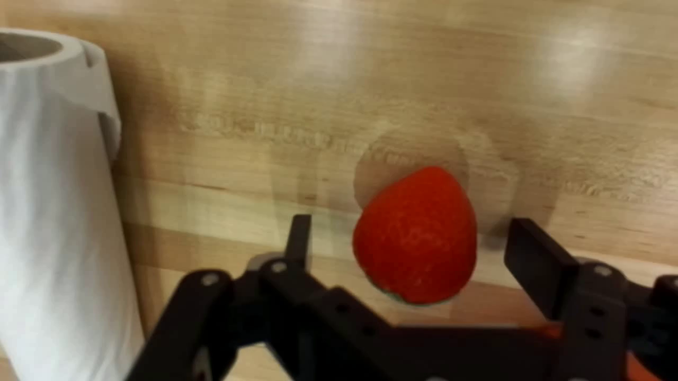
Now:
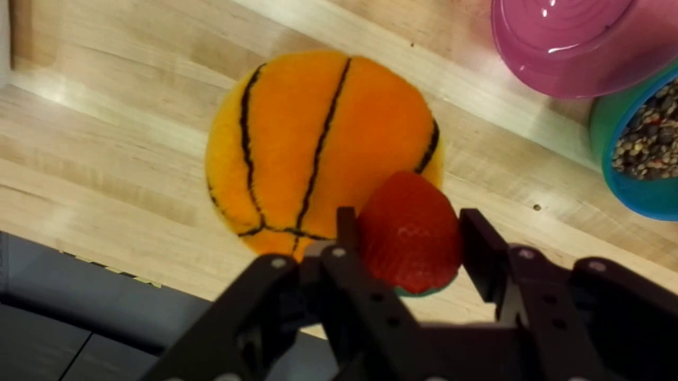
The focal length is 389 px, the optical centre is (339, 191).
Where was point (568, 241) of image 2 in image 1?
out of view
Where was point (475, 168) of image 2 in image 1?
out of view
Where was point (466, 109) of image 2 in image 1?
out of view
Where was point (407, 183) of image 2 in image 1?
moved
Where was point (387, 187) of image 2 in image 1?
moved
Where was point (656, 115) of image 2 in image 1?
out of view
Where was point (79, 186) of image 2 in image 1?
out of view
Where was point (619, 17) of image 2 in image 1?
out of view
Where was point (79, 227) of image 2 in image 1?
out of view
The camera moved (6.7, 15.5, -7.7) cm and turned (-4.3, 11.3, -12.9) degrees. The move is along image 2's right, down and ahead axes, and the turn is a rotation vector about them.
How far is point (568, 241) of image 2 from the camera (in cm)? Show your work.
Match in image 1: out of view, so can't triangulate
Estimated depth ~ 35.5 cm
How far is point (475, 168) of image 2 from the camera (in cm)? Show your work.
Match in image 1: out of view, so can't triangulate
Estimated depth ~ 31.9 cm
